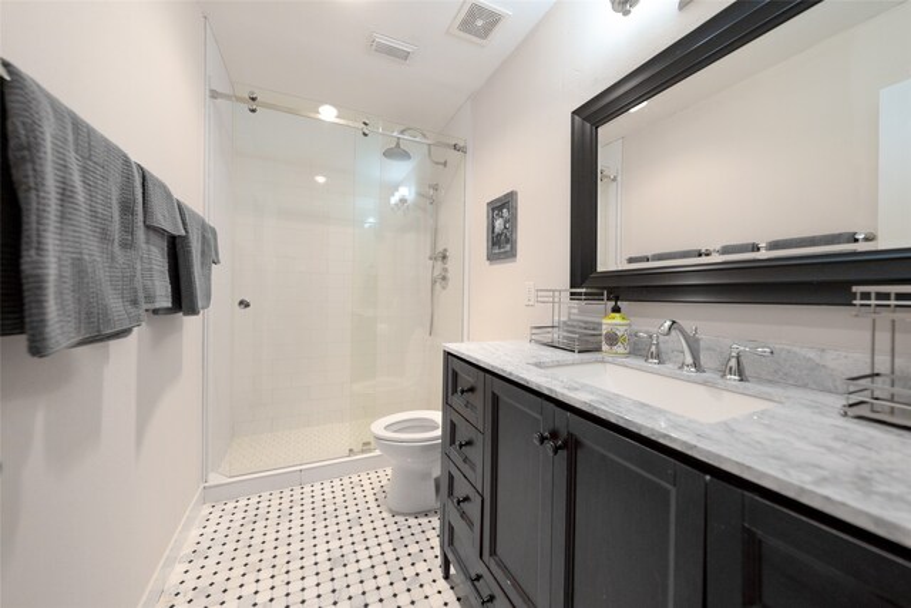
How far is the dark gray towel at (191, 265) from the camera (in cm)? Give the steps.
Opposite edges: (183, 202), (161, 314)
Real span: about 38.3 cm
Apparent span = sqrt((183 - 161)^2 + (314 - 202)^2) = 114 px
Focal length: about 350 px
Distance from the camera = focal length * real span / apparent span = 350 * 38.3 / 114 = 117.6 cm
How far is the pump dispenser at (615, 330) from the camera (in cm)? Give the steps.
Opposite edges: (616, 298), (616, 355)
Real span: about 19.4 cm
Apparent span = 355 - 298 = 57 px
Distance from the camera = focal length * real span / apparent span = 350 * 19.4 / 57 = 119.1 cm
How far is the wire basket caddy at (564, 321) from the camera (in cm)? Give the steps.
Opposite edges: (531, 305), (608, 304)
Real span: about 31.3 cm
Apparent span = sqrt((608 - 531)^2 + (305 - 304)^2) = 77 px
Distance from the camera = focal length * real span / apparent span = 350 * 31.3 / 77 = 142.3 cm
